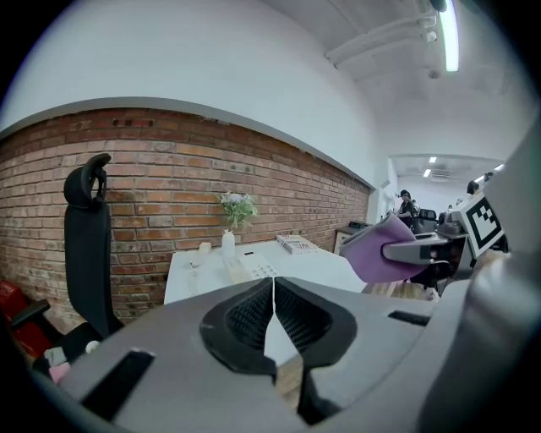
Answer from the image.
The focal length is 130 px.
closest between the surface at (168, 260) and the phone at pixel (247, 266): phone at pixel (247, 266)
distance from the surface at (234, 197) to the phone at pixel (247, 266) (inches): 12.7
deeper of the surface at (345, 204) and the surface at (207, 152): surface at (345, 204)
